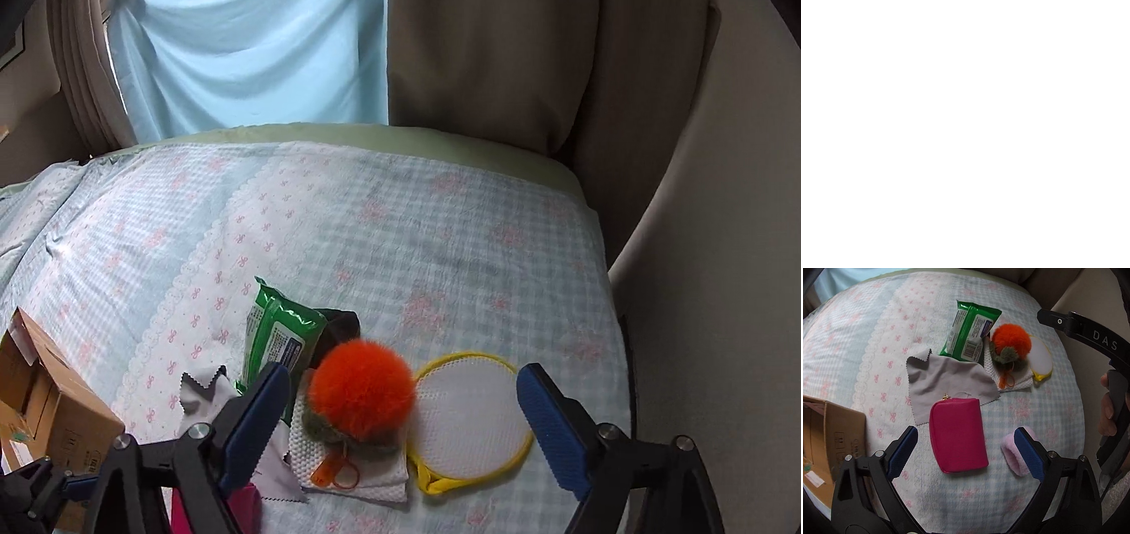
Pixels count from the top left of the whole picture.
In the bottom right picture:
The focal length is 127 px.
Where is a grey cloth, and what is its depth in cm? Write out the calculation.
Location: (946, 376)
Edges: (908, 392), (983, 368)
Apparent size = sqrt((983 - 908)**2 + (392 - 368)**2) = 79 px
Real size ~ 14.1 cm
Distance = focal length * real size / apparent size = 127 * 14.1 / 79 = 22.7 cm
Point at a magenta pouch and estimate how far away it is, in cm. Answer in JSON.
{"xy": [957, 435], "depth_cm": 15.2}
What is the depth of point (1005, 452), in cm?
19.0
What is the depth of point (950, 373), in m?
0.22
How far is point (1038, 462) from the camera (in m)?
0.06
